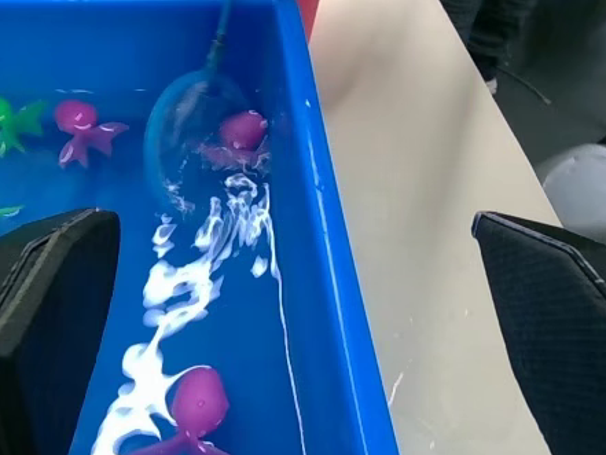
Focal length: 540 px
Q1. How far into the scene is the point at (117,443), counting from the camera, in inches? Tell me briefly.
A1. Depth: 6.5 in.

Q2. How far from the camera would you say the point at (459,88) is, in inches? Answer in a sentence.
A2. I'd say 12.5 in.

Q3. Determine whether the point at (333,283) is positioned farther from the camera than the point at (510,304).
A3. Yes.

